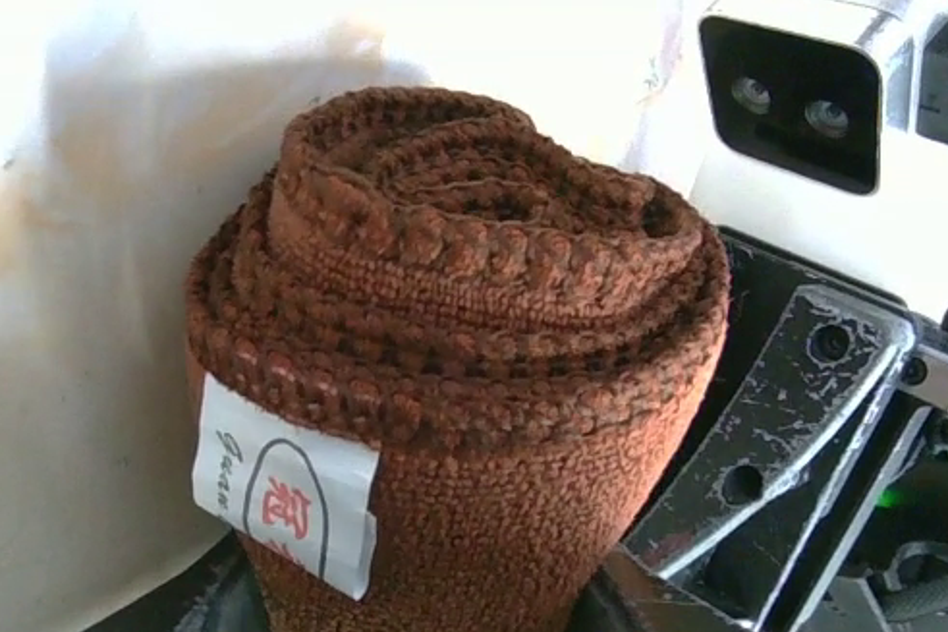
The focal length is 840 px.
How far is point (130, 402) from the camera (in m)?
0.115
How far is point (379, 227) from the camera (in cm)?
8.4
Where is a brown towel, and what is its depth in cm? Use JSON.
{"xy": [454, 287], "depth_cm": 8.5}
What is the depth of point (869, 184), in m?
0.175
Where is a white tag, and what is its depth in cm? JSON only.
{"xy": [278, 476], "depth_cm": 9.3}
